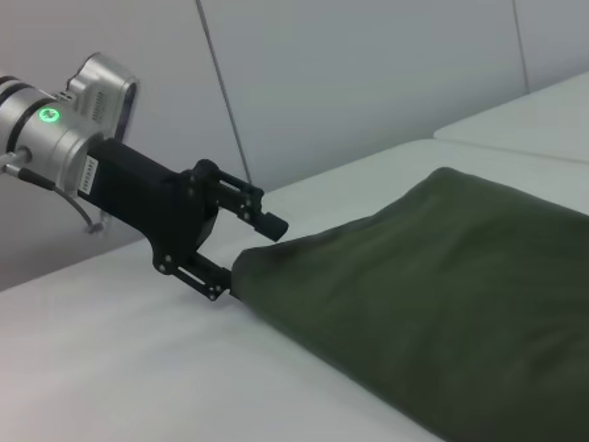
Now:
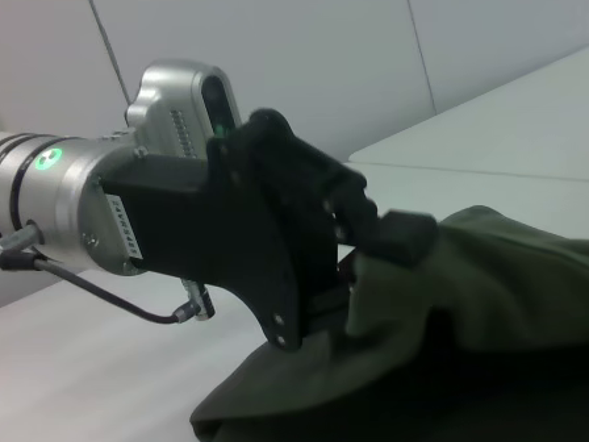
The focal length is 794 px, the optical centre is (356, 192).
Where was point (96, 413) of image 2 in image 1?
[165, 382]
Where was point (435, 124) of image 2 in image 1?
[526, 104]
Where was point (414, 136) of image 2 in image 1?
[503, 115]
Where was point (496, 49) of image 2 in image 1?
out of view
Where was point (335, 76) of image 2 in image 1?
[426, 49]
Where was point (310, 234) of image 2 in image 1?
moved
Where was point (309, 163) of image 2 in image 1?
moved
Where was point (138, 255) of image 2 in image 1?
moved
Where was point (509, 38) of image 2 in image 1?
out of view
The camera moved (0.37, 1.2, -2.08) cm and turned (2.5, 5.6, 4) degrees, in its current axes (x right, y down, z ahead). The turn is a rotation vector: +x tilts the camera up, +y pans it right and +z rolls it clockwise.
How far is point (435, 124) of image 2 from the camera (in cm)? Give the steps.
In image 1: (526, 104)
Lens distortion: small
Without the rotation = (526, 104) rotated by (-2.5, -5.6, -4) degrees = (441, 131)
Shift in y = 131 - 124 = 7 px, too small to triangulate
Depth by eye ≈ 104.0 cm
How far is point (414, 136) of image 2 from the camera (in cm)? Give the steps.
In image 1: (503, 115)
Lens distortion: small
Without the rotation = (503, 115) rotated by (-2.5, -5.6, -4) degrees = (419, 143)
Shift in y = 143 - 136 = 7 px, too small to triangulate
Depth by eye ≈ 100.7 cm
